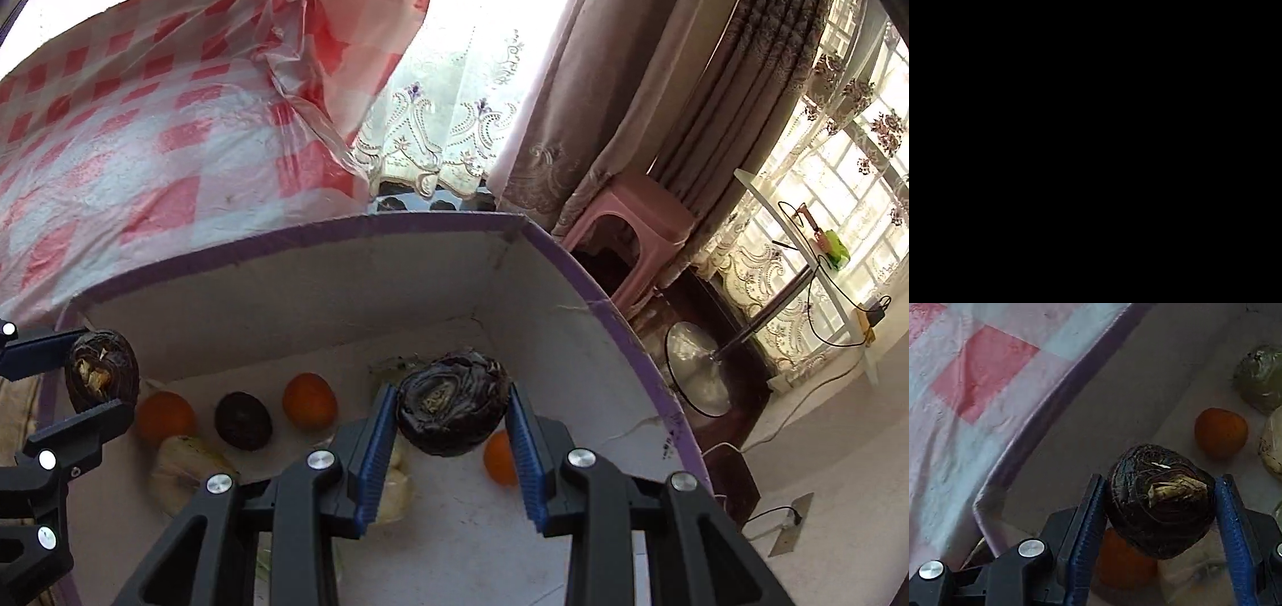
How far is the surface at (1151, 399) from where the picture was taken? Answer: 23.5 cm
Depth of the white box @ (1107, 388) from the viewer? Answer: 18.5 cm
Out of the dark wrinkled fruit @ (1159, 502) and the surface at (1193, 443), which is closer in? Answer: the dark wrinkled fruit @ (1159, 502)
Along the viewing direction, how far away is the surface at (1001, 496)? Answer: 14.7 cm
For this photo, is the surface at (1129, 342) or the surface at (1278, 371) closer to the camera? Answer: the surface at (1129, 342)
Is it the surface at (1235, 532) or the surface at (982, 549) that's closer to the camera? Answer: the surface at (1235, 532)
